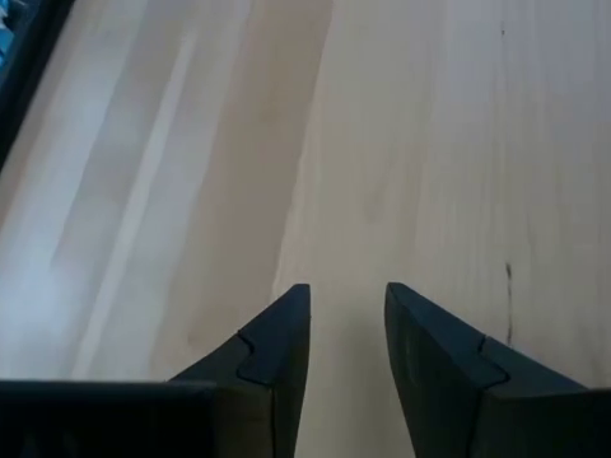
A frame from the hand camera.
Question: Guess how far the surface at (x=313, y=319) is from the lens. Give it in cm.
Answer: Approximately 13.3 centimetres.

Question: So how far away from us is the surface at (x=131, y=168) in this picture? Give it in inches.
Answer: Approximately 8.6 inches.

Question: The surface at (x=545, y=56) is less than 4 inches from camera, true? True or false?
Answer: False.

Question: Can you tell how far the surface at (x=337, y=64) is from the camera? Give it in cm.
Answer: Approximately 16.9 centimetres.

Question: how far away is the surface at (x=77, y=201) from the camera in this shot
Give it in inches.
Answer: Approximately 9.2 inches.

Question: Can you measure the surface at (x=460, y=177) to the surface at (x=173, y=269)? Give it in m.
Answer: Approximately 0.119 metres.

